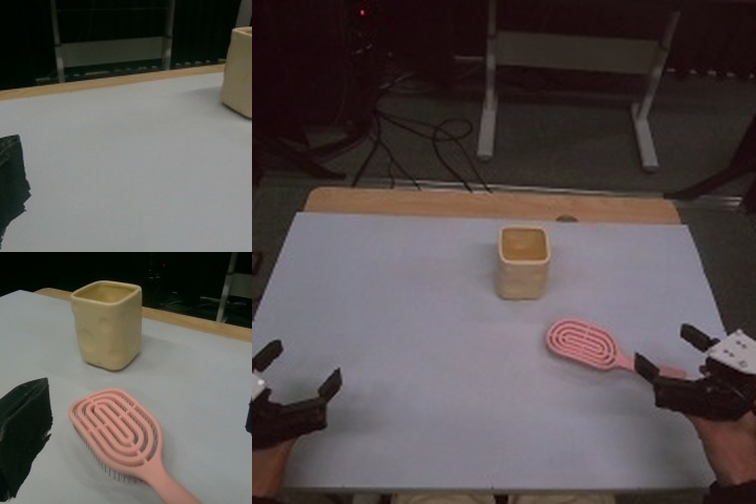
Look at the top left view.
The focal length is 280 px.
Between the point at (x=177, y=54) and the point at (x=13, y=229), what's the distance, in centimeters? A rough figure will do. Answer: That's roughly 238 cm.
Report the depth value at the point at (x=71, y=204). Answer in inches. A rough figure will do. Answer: 10 in.
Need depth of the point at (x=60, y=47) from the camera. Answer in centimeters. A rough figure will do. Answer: Around 167 cm.
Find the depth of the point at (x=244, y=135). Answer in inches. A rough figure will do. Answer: Roughly 14 in.
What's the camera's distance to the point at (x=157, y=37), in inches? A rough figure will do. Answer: Maybe 75 in.
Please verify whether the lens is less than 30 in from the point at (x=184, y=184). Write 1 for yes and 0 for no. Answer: 1
